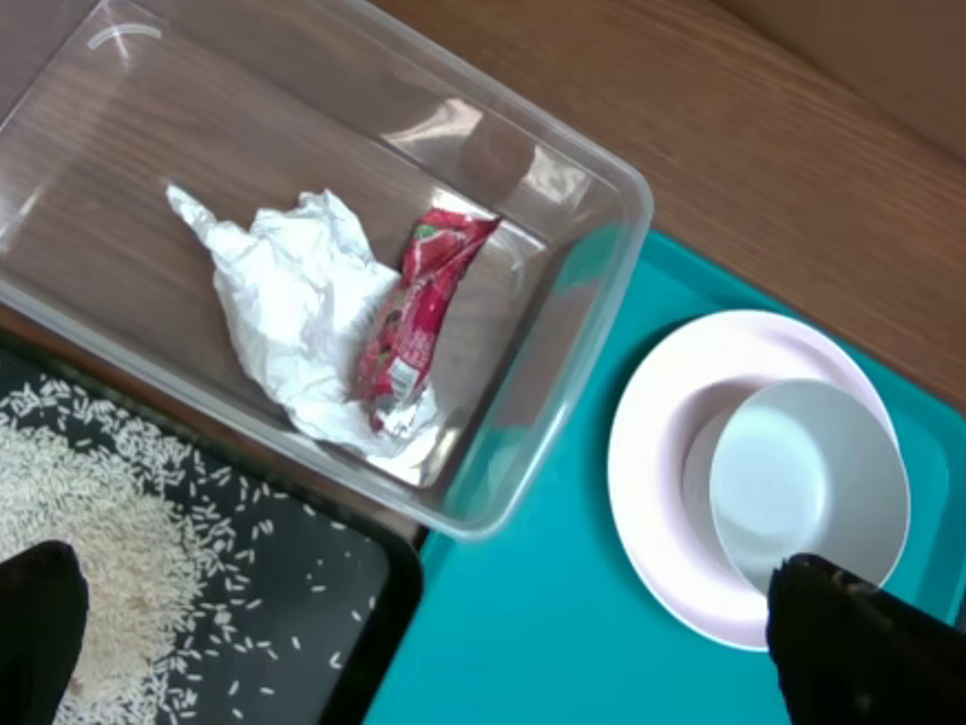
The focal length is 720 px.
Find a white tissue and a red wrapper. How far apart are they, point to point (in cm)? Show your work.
White tissue: at (303, 284), depth ≈ 34.6 cm
Red wrapper: at (452, 235), depth ≈ 39.2 cm
Difference in the image plane ≈ 7.8 cm
Depth difference = 39.2 − 34.6 = 4.6 cm
Distance = √(difference in the image plane² + depth difference²) = √(7.8² + 4.6²) = 9.1 cm
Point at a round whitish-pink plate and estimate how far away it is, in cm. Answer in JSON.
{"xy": [741, 350], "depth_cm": 42.0}
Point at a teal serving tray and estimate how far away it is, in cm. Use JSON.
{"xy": [544, 644], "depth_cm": 38.4}
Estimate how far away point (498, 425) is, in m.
0.361
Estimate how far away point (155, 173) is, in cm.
38.2
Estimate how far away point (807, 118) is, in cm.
47.8
